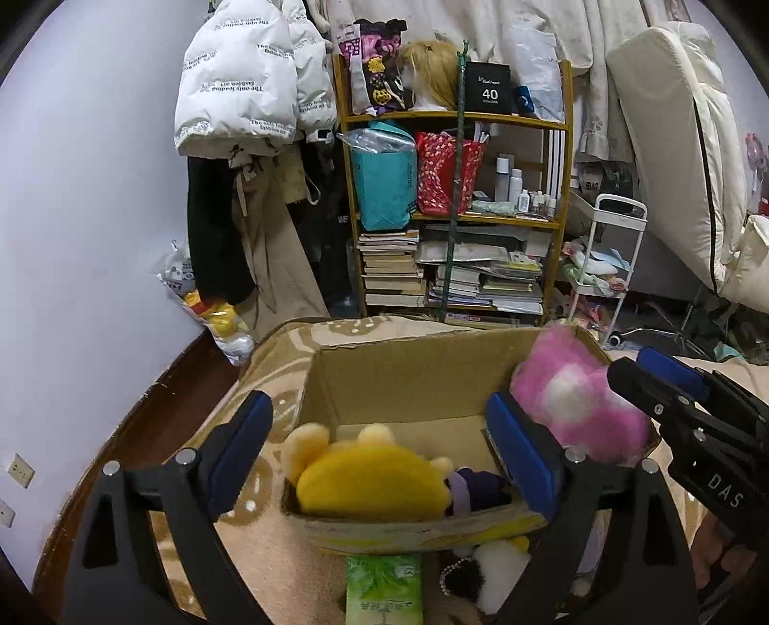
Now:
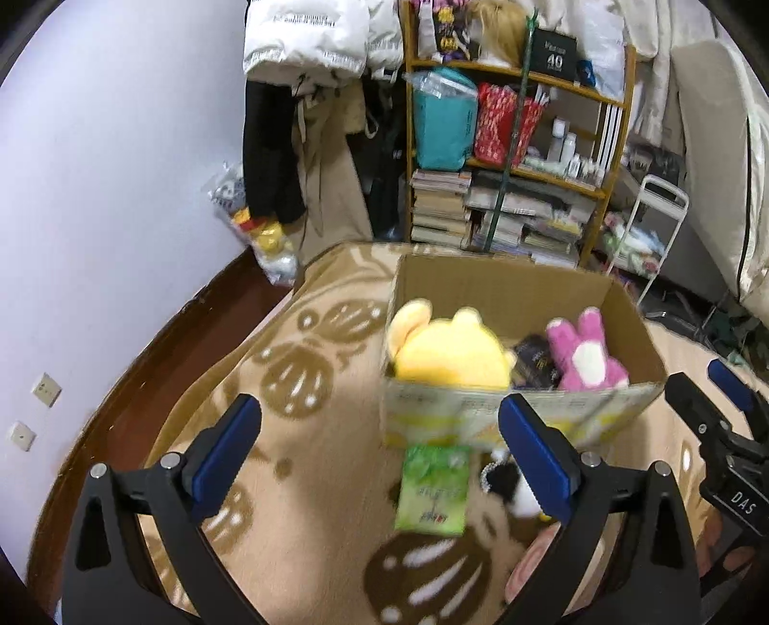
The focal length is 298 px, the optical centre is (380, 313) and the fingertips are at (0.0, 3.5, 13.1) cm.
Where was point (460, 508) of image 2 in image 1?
[415, 618]
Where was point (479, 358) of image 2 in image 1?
[397, 481]
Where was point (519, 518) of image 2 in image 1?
[489, 614]
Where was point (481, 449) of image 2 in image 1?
[437, 550]
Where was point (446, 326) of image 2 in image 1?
[350, 449]
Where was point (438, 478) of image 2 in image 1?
[385, 590]
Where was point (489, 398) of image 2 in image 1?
[414, 526]
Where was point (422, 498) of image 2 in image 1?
[369, 611]
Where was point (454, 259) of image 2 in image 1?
[382, 344]
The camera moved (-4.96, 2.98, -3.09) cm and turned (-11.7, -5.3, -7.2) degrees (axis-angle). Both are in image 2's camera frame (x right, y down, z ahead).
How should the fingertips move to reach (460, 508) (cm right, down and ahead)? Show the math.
In image 1: (415, 618)
Lens distortion: too large to triangulate
Depth ~ 18.4 cm
Right of the camera ~ 6.1 cm
Down from the camera ~ 14.8 cm
Offset = (right, down, depth) - fingertips = (6.1, 14.8, 18.4) - (0.0, 3.5, 13.1) = (6.1, 11.3, 5.3) cm
Between the fingers? no
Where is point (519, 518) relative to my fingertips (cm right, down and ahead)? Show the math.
In image 1: (489, 614)
Lens distortion: too large to triangulate
Depth ~ 19.2 cm
Right of the camera ~ 12.2 cm
Down from the camera ~ 18.0 cm
Offset = (right, down, depth) - fingertips = (12.2, 18.0, 19.2) - (0.0, 3.5, 13.1) = (12.2, 14.5, 6.1) cm
Between the fingers? no
